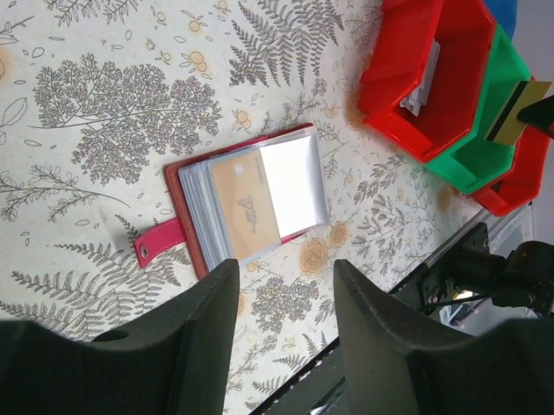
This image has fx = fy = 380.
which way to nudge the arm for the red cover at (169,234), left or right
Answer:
Left.
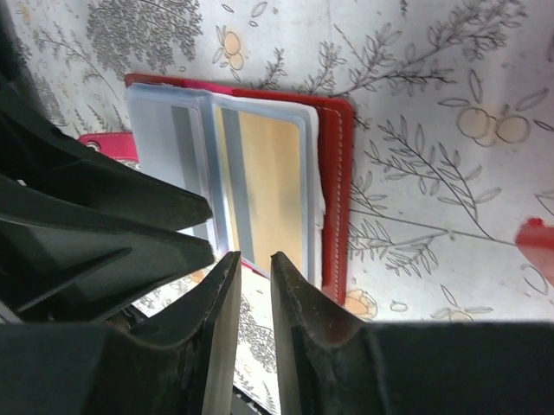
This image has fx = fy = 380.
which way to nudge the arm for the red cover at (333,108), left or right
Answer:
Right.
